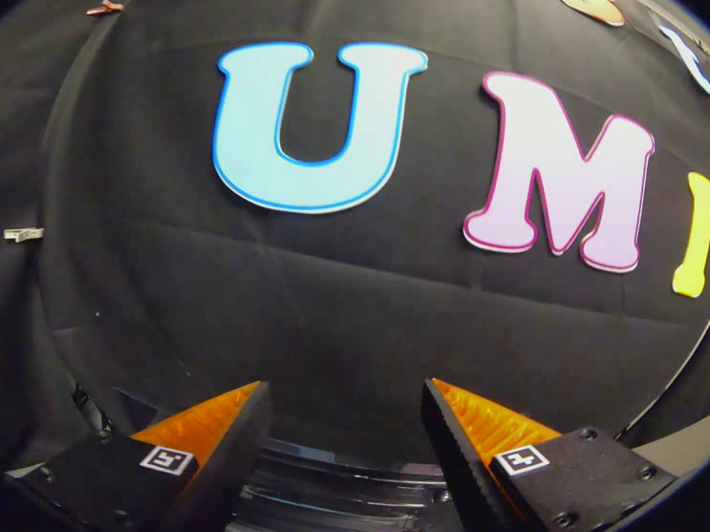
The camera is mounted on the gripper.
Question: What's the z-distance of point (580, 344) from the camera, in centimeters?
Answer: 43.0cm

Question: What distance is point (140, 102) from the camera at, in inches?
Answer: 16.3in

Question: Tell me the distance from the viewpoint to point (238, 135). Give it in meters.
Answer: 0.415m

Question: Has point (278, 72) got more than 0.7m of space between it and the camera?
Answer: no

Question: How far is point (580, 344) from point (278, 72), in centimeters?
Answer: 72.1cm

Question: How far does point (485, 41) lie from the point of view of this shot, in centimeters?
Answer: 33.0cm

